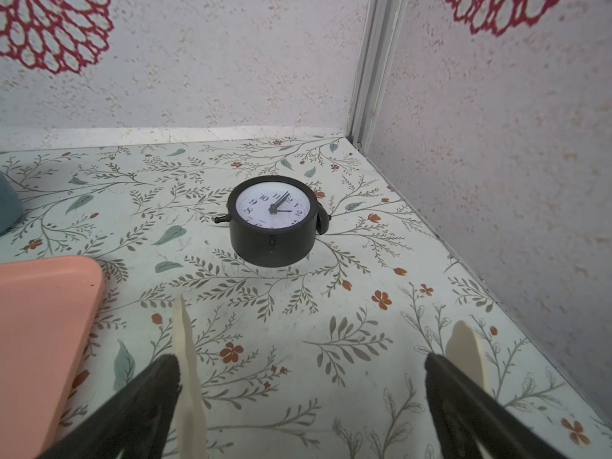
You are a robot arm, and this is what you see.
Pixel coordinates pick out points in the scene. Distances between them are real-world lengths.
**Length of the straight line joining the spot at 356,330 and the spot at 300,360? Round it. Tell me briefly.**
Around 0.05 m, point to point.

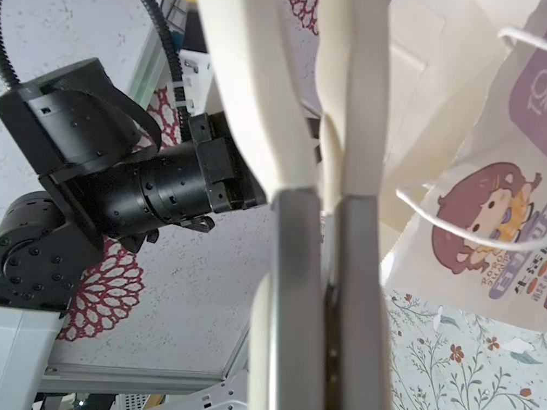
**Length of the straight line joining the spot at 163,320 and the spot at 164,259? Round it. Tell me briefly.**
Around 0.13 m, point to point.

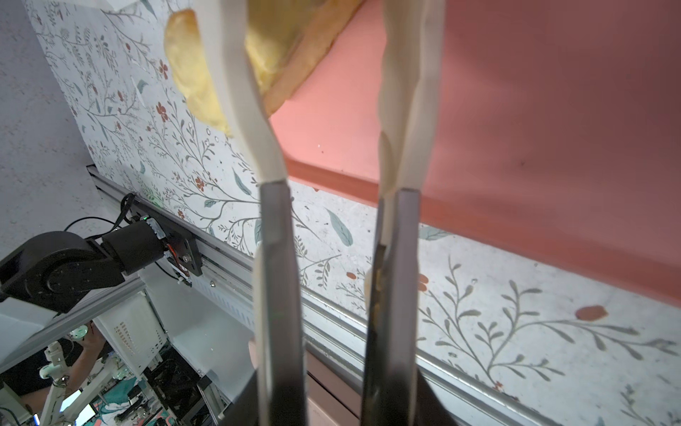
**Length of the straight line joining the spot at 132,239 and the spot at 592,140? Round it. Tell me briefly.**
Around 0.46 m, point to point.

